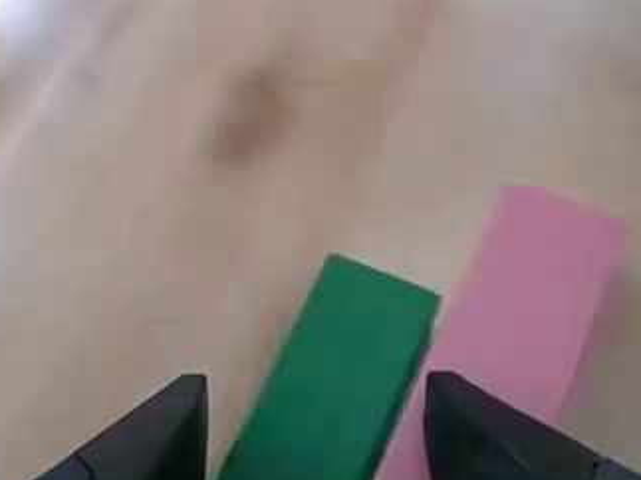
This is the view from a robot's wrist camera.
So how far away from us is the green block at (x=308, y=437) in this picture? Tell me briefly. I'd estimate 11.2 centimetres.
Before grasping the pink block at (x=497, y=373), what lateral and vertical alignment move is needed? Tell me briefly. That's 2.9 centimetres to the right and 0.6 centimetres up.
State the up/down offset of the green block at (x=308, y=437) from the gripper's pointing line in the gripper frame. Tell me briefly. Estimate: 0.6 centimetres down.
